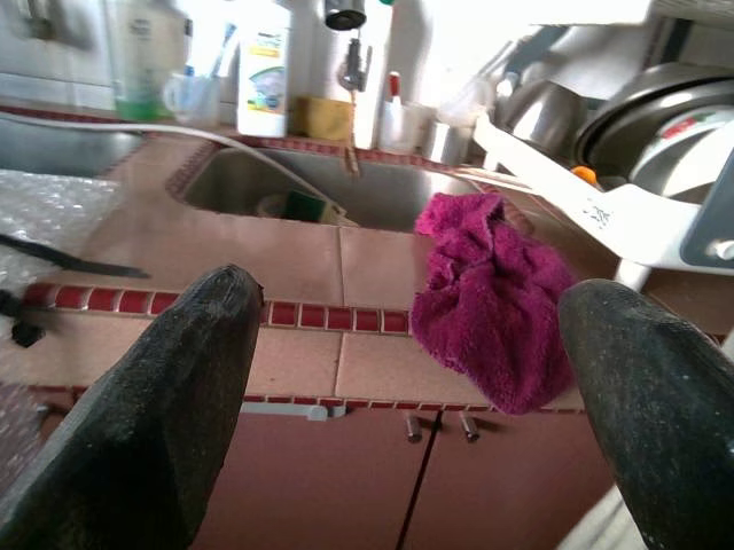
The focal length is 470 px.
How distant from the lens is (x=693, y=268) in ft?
1.23

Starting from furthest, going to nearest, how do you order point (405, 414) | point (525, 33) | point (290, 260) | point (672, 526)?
point (525, 33) → point (405, 414) → point (290, 260) → point (672, 526)

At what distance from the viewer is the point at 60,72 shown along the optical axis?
2.399 ft

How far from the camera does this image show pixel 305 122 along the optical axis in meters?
0.78

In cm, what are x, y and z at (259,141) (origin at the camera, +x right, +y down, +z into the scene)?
(-16.7, -20.3, 73.3)

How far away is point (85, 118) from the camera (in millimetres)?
700

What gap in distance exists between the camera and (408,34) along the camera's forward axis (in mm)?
722

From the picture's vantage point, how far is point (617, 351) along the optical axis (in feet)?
0.26

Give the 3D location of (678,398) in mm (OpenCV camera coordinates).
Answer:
(45, 19, 65)

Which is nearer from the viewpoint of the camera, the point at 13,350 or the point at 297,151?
the point at 13,350

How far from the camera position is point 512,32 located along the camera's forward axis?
0.68 m

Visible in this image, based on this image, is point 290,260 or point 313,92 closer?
point 290,260

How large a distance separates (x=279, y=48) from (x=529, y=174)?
408 mm

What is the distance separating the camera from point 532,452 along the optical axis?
0.47 meters

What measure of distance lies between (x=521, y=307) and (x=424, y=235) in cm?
14.6

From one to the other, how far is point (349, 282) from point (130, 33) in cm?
57.3

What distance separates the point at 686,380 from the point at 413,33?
764 mm
